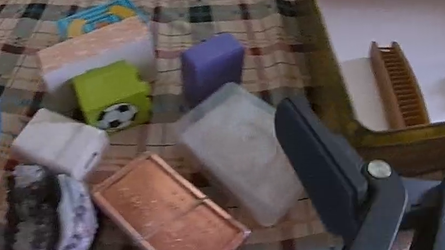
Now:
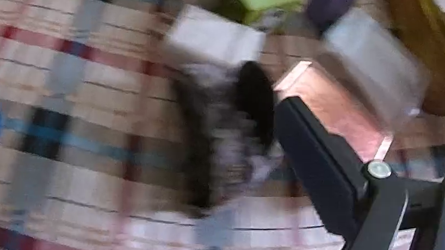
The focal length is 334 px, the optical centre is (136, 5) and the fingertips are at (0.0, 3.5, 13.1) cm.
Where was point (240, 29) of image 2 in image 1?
[77, 129]
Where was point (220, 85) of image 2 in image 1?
[34, 185]
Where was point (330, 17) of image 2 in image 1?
[201, 97]
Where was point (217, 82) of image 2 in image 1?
[32, 183]
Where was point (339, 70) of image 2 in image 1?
[193, 160]
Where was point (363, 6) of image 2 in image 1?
[269, 69]
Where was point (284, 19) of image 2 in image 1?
[136, 110]
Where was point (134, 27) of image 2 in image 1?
[7, 130]
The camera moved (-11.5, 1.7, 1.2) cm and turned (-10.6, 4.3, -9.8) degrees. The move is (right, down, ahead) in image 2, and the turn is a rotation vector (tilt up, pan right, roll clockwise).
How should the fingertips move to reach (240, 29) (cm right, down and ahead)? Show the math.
In image 1: (77, 129)
Lens distortion: small
Without the rotation = (77, 129) rotated by (10.6, -4.3, 9.8) degrees = (40, 51)
Shift in x = 40 - 240 = -200 px
Pixels from centre = 40 - 136 = -96 px
Depth = (focal length * move right - pixels from centre * move ahead) / shift = (334 * (-11.5) - (-96) * 1.2) / (-200) = (-3841 - (-115.2)) / (-200) = -3725.8 / (-200) = 18.6 cm
Right of the camera: about 6.0 cm
Down from the camera: about 1.4 cm
From the fingertips = (right, down, depth) - fingertips = (6.0, 1.4, 18.6) - (0.0, 3.5, 13.1) = (6.0, -2.1, 5.5) cm
Between the fingers? no
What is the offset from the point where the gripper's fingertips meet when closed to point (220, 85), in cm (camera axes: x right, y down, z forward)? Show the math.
In image 1: (34, 185)
Lens distortion: too large to triangulate
Depth: about 14.4 cm
Right of the camera: about 3.8 cm
Down from the camera: about 3.6 cm
From the fingertips = (right, down, depth) - fingertips = (3.8, 3.6, 14.4) - (0.0, 3.5, 13.1) = (3.8, 0.1, 1.3) cm
Between the fingers? maybe
